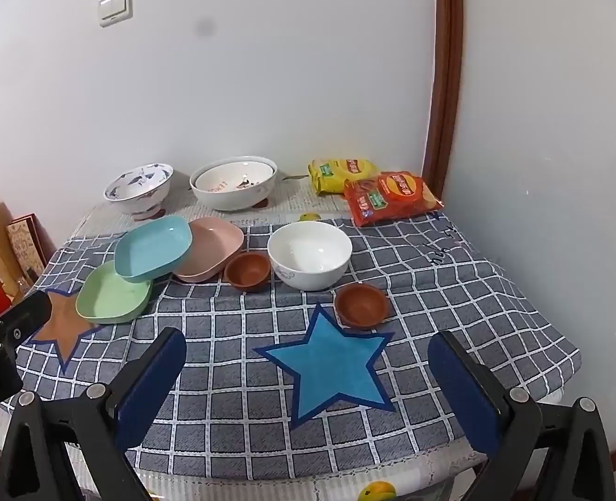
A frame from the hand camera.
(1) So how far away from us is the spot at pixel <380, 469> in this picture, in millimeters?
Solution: 225 mm
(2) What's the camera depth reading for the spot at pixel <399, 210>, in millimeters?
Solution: 542 mm
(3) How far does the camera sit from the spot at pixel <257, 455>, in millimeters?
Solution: 240 mm
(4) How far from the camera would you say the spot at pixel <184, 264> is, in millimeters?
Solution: 460 mm
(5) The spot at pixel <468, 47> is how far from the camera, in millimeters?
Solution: 496 mm
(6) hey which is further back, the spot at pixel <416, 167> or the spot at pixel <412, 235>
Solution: The spot at pixel <416, 167>
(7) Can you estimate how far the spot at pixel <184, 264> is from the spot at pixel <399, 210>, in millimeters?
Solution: 412 mm
